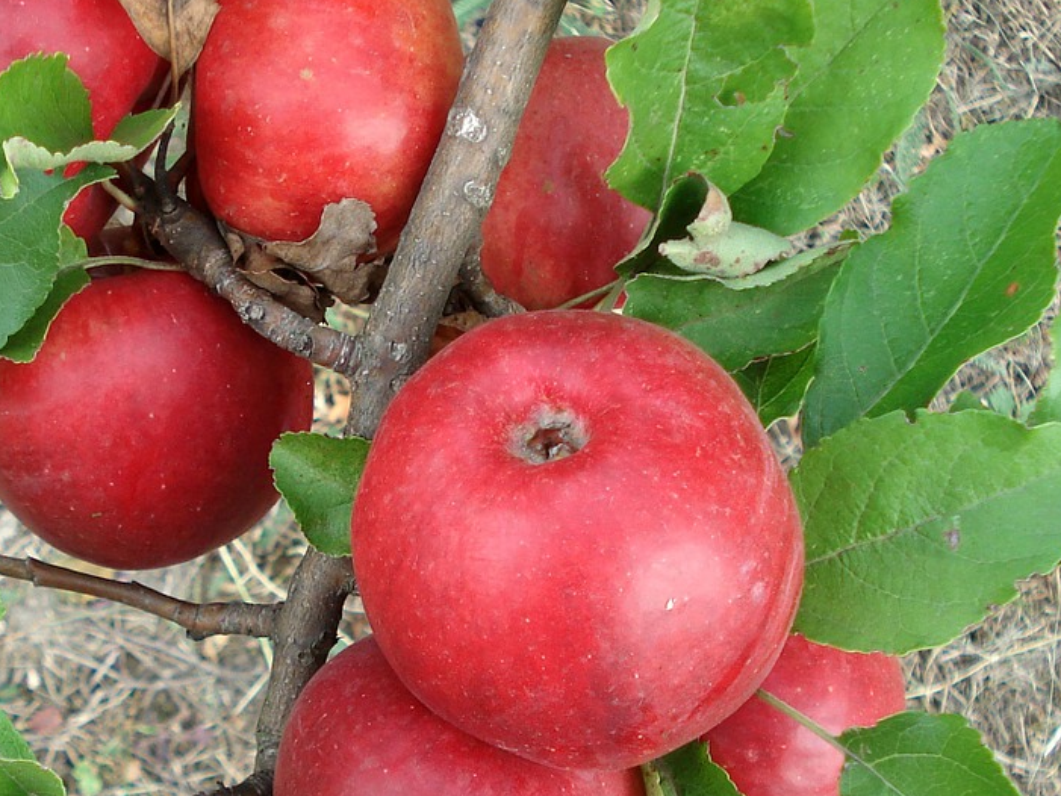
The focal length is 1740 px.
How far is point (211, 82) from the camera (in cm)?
33.8
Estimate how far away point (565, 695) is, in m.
0.264
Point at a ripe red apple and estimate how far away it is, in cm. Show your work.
Location: (577, 539)
Edge pixels: (456, 342), (696, 733)
Size in the image = sqrt((696 - 456)**2 + (733 - 342)**2) = 459 px
Real size ~ 7.0 cm
Depth = focal length * real size / size in the image = 1740 * 7.0 / 459 = 26.5 cm
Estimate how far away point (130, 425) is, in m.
0.361
